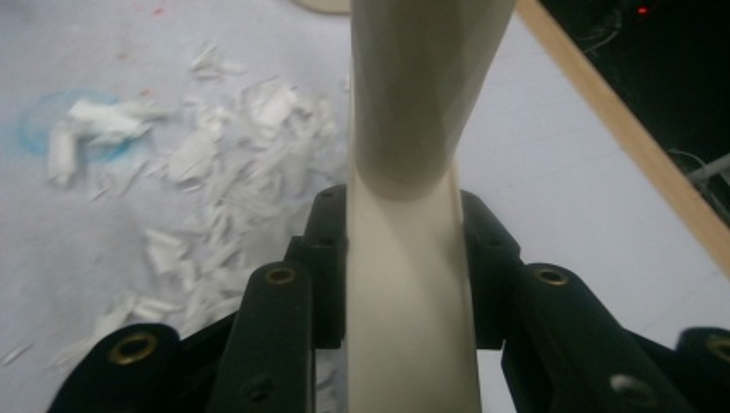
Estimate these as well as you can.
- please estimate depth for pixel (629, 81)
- Approximately 151.7cm.
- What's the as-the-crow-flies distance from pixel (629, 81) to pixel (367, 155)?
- 185.7cm or so.
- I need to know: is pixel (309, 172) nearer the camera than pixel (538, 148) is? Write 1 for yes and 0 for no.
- 1
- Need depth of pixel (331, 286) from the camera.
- The depth is 7.8cm.
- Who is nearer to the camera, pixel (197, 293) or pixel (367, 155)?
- Pixel (367, 155) is closer.
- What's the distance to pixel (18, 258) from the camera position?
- It's 15.0cm away.
